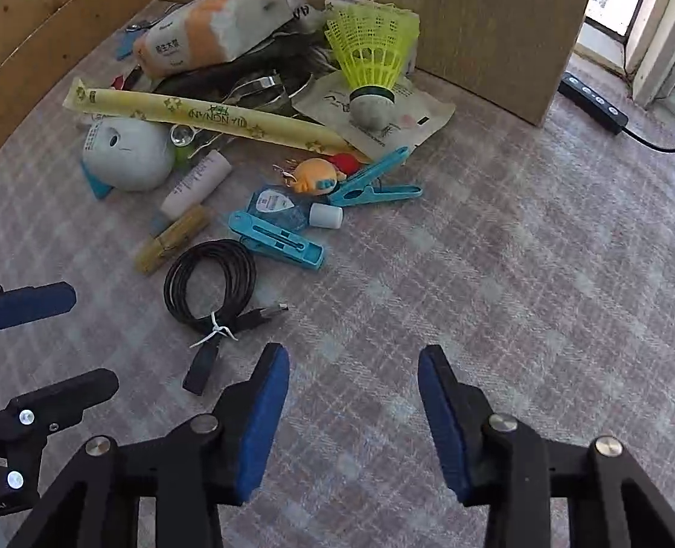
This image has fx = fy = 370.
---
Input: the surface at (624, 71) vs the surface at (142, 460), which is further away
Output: the surface at (624, 71)
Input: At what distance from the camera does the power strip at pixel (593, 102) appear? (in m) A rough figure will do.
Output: 0.21 meters
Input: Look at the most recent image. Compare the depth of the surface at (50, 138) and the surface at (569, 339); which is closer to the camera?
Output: the surface at (569, 339)
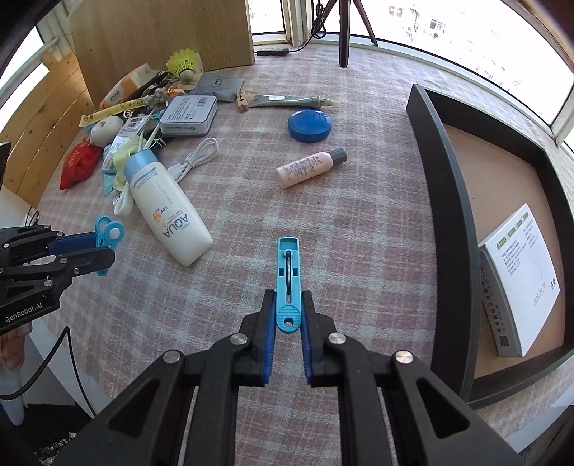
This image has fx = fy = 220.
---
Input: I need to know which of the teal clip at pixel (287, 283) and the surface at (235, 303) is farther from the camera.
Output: the surface at (235, 303)
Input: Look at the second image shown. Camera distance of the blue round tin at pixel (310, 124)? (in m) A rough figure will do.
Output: 0.23 meters
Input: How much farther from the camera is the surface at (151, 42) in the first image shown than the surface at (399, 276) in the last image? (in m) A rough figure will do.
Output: 0.05 meters
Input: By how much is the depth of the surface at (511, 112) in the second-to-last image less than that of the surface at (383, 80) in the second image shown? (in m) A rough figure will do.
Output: 0.05 meters
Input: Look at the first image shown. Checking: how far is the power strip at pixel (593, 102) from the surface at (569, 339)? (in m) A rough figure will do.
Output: 0.18 meters
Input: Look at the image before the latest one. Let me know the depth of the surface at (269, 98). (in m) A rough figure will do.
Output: 0.22 meters
